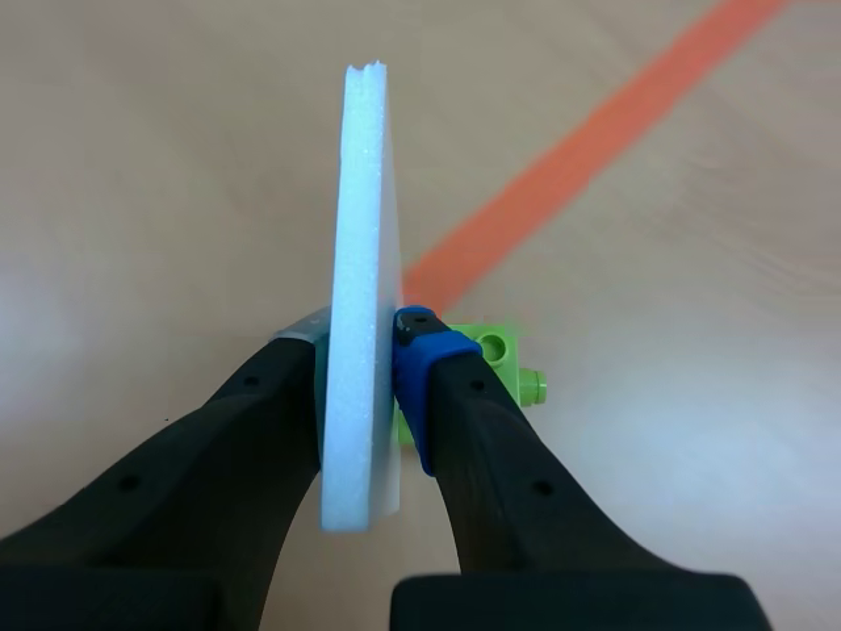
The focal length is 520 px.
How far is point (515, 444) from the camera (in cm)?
7.3
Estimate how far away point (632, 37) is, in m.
0.250
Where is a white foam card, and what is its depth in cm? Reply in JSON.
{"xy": [362, 237], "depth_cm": 9.1}
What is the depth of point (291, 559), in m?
0.158
